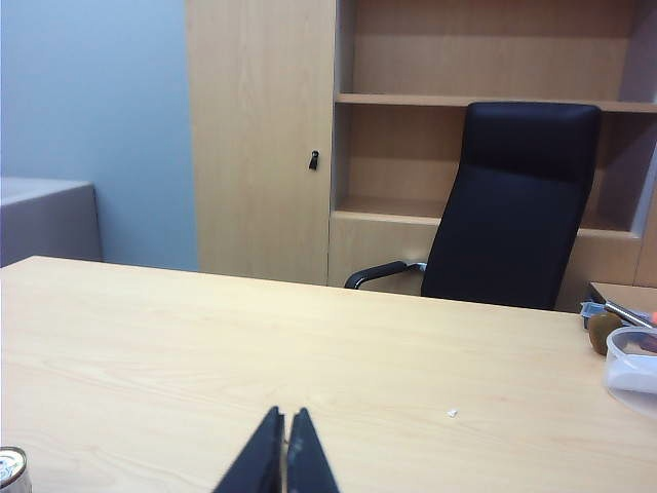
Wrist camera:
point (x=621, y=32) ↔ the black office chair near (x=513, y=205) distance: 0.9 m.
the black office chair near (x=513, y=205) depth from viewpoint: 1.4 m.
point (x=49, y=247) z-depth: 2.2 m.
